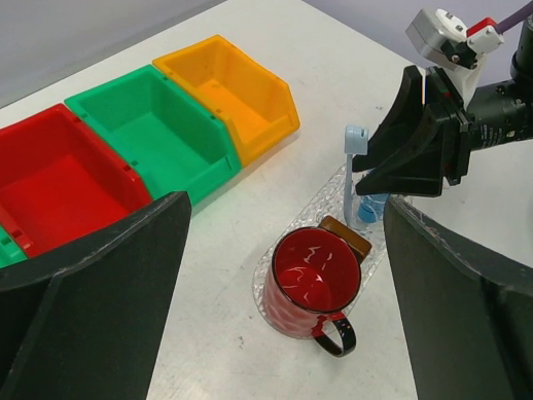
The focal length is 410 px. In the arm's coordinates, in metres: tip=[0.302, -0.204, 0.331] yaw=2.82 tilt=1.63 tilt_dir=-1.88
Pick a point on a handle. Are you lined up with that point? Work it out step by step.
Handle: pixel (347, 333)
Going straight down, the gripper lands at: (220, 397)
Error right in the image ~ 0.102 m
Error up in the image ~ 0.040 m
Image right, in the arm's axes = (cos(yaw), sin(yaw)) = (cos(2.82), sin(2.82)) = (-0.949, 0.316)
Image up, in the arm's axes = (-sin(yaw), cos(yaw)) = (-0.316, -0.949)
Move = error right * image right + error up * image up = 0.102 * (-0.949, 0.316) + 0.040 * (-0.316, -0.949) = (-0.109, -0.006) m
Target = tip + move = (0.302, -0.204) + (-0.109, -0.006) = (0.193, -0.210) m
Length of the move = sqrt((-0.109)**2 + (-0.006)**2) = 0.109 m
Lined up (within 0.02 m)? 0.109 >= 0.02, so no
